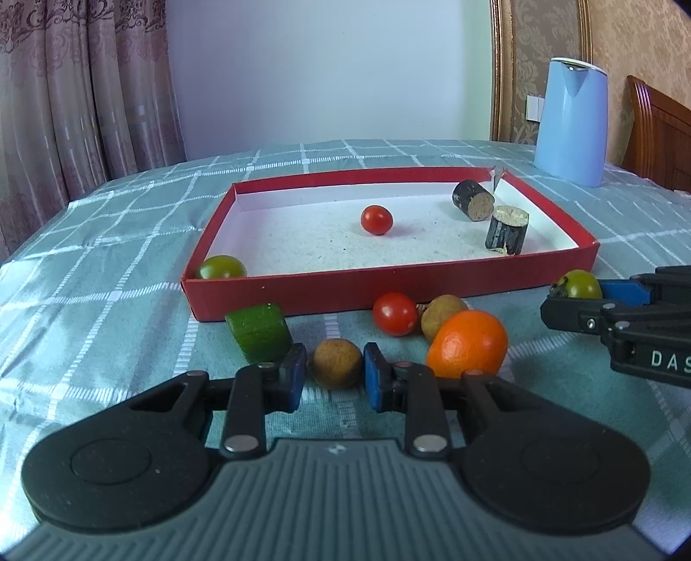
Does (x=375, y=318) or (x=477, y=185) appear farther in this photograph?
(x=477, y=185)

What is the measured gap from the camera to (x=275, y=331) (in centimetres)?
16.0

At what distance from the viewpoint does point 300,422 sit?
0.138 m

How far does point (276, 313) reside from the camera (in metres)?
0.163

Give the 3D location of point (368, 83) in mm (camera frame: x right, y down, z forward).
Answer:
(112, -670, 987)

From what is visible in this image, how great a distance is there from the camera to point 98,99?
68.2 centimetres

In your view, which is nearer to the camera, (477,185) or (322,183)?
(477,185)

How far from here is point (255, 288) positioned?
0.594 feet

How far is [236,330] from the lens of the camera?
156 millimetres

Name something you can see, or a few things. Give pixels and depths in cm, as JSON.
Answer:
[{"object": "red box", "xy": [302, 298], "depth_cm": 18.9}, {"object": "green tomato", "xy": [579, 285], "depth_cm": 14.4}, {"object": "red tomato", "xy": [377, 219], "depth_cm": 26.9}, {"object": "blue kettle", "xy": [572, 121], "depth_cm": 39.9}, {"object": "checked teal tablecloth", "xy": [108, 268], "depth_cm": 26.0}, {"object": "brown longan", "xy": [337, 363], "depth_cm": 14.1}]

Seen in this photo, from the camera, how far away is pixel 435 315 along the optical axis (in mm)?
164

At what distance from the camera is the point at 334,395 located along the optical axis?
0.148 m

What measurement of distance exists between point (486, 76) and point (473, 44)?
5.12 inches

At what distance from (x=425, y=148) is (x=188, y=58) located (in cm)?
103.9

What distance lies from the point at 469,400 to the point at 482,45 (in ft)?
3.857

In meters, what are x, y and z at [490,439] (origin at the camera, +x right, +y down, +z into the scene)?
(0.033, 0.035, 0.056)

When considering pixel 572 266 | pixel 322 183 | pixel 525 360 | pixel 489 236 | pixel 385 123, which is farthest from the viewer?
pixel 385 123

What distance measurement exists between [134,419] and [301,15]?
1240 mm
